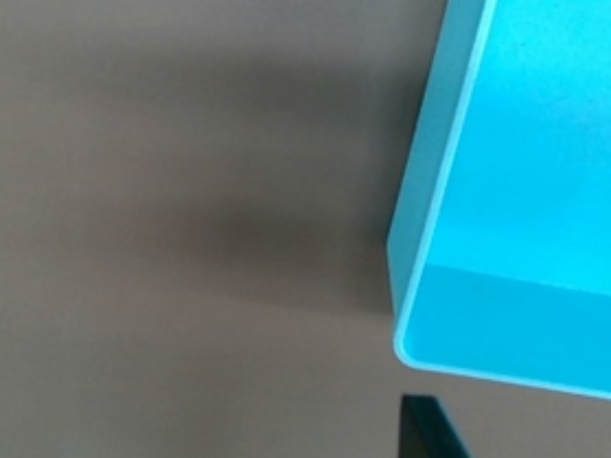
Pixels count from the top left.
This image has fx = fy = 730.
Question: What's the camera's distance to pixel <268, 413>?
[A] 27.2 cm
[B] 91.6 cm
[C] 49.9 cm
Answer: [C]

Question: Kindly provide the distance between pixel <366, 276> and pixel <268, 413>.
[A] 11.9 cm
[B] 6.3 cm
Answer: [A]

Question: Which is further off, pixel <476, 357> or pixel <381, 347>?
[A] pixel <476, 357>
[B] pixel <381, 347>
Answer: [B]

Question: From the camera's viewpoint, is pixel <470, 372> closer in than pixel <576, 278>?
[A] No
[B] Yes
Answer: [B]

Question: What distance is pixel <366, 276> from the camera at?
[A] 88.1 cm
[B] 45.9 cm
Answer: [B]

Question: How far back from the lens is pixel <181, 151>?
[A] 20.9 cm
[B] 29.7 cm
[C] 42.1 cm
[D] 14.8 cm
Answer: [C]

